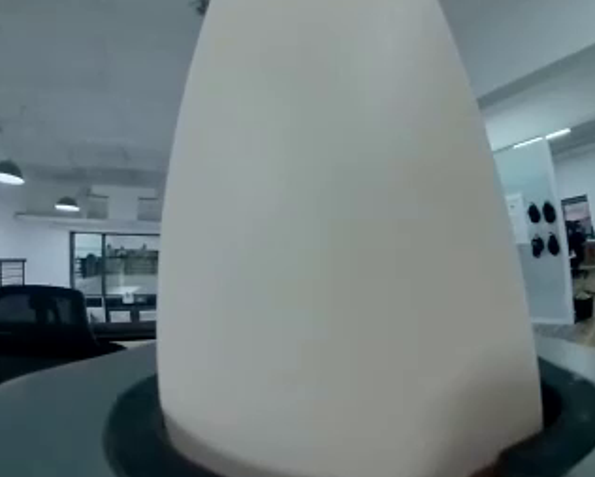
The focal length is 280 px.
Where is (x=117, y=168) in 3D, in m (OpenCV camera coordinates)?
(-3.935, -1.344, 5.769)

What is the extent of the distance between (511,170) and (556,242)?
106.0cm

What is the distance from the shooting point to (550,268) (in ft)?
8.313

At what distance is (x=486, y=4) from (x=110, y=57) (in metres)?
3.887

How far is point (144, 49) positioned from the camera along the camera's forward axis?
2.720 m

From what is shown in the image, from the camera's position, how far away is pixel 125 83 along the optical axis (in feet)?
10.740

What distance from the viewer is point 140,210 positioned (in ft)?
19.465

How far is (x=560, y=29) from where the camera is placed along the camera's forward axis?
2.835ft

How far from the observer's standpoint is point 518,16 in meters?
1.057

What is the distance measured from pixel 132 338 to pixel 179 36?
10.156 ft

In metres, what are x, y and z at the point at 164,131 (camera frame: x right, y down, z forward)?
(-2.339, -1.743, 4.599)

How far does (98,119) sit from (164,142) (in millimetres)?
1243

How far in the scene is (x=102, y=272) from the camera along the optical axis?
6549 mm

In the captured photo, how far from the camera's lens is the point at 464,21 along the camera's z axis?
1.413 metres

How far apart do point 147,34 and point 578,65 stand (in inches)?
151.17

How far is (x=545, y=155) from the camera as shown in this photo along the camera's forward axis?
2412 millimetres

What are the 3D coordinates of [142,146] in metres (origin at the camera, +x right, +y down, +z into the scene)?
(-2.932, -1.585, 4.955)
